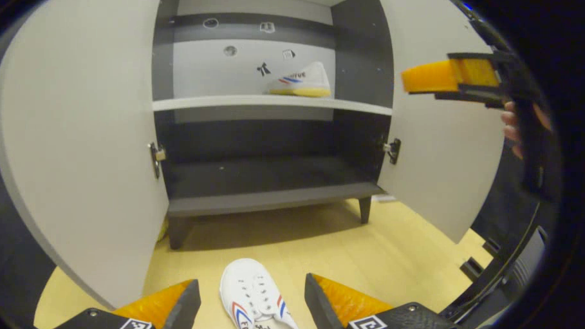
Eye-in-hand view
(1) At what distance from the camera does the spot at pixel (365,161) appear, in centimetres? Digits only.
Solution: 54.5
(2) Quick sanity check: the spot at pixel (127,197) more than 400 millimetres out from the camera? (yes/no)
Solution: No.
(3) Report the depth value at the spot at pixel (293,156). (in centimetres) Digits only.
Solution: 64.6
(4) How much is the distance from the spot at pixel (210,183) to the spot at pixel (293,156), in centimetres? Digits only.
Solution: 28.8
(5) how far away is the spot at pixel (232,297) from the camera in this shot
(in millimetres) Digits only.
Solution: 242
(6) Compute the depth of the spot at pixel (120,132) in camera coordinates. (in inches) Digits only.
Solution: 6.2
